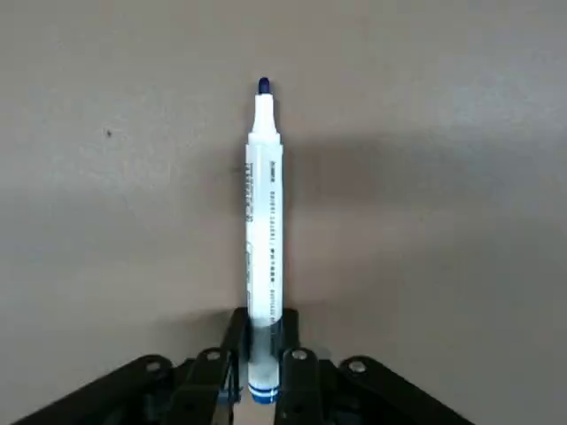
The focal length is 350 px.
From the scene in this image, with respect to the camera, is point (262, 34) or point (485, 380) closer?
point (262, 34)

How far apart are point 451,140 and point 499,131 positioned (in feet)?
0.070

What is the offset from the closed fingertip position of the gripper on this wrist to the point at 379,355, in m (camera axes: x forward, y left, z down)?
(0.005, -0.053, 0.014)

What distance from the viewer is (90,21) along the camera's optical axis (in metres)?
0.138

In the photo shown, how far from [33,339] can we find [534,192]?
9.32 inches

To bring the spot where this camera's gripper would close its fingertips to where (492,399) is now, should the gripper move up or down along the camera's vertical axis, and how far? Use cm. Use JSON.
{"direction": "down", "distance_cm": 3.8}

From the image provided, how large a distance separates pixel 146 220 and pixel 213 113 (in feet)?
0.179

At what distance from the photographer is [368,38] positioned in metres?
0.141

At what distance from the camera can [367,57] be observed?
142 millimetres

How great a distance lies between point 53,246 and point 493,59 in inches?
8.12

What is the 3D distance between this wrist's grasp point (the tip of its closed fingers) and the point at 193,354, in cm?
3.7

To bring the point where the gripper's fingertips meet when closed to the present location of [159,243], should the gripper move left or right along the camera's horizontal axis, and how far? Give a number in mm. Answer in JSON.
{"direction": "left", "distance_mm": 47}

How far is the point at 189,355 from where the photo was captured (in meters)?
0.159

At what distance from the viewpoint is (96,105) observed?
0.143 meters

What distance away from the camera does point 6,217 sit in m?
0.148

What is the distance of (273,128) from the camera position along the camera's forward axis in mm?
135

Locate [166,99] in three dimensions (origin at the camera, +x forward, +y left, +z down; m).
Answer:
(0.143, 0.050, -0.049)

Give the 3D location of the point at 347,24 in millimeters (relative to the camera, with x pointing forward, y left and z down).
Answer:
(140, -26, -80)

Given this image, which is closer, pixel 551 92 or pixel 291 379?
pixel 291 379

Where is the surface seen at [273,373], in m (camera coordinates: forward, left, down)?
(0.141, 0.005, 0.064)

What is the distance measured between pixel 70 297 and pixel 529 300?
8.32 inches

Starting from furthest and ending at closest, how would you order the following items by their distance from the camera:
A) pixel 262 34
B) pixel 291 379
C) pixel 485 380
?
pixel 485 380
pixel 262 34
pixel 291 379

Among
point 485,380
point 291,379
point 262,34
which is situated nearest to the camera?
point 291,379

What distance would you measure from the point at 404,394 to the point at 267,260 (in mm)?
68

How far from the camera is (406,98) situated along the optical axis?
145 millimetres

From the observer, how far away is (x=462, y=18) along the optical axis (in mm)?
141
